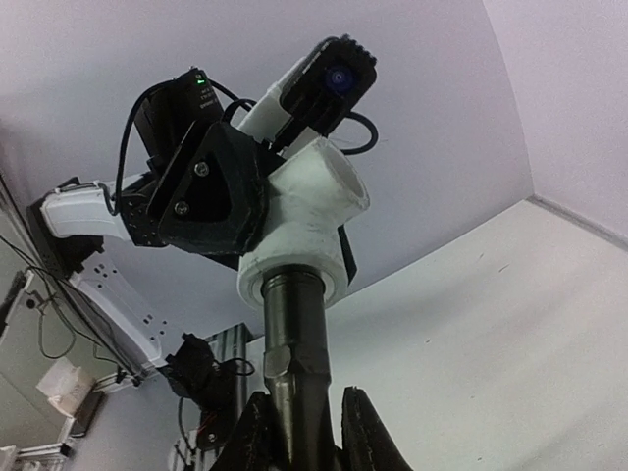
please estimate depth for pixel (297, 376)
A) 16.7 inches B) 5.6 inches C) 3.3 inches D) 9.7 inches

C

How far does the camera sit from pixel (316, 236)?
A) 13.5 inches B) 7.6 inches C) 2.4 inches D) 4.3 inches

D

Along the viewing direction, how far away is pixel (550, 29)?
A) 30.0 inches B) 16.0 inches

B

What distance is pixel (383, 200) from the camera at?
A) 74.7 inches B) 43.6 inches C) 128.0 inches D) 25.5 inches

D

distance pixel (383, 200) and pixel (550, 29)
A) 18.5 inches B) 6.4 inches C) 31.4 inches D) 10.9 inches

A

What's the 3D distance pixel (352, 15) to pixel (316, 236)?
A) 22.6 inches B) 38.3 inches

A

